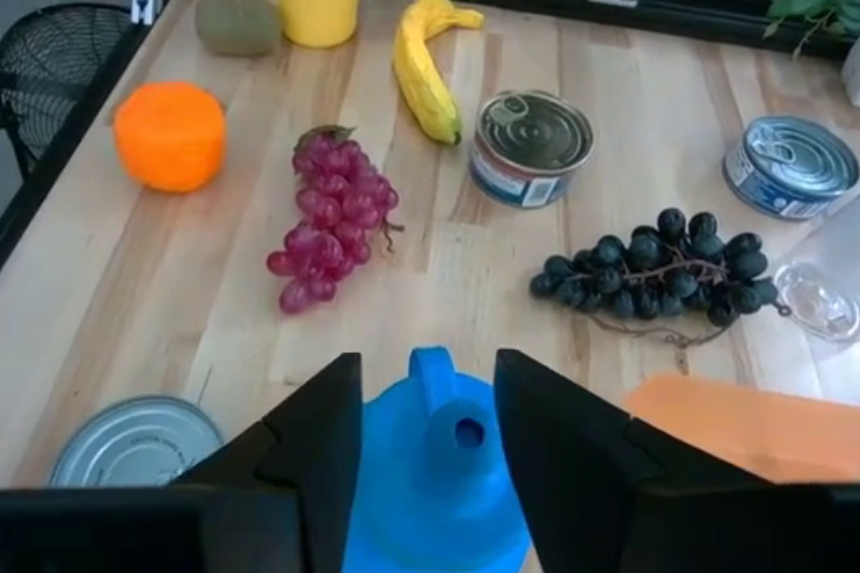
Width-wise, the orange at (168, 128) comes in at 7 cm.
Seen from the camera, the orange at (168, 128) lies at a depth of 34 cm.
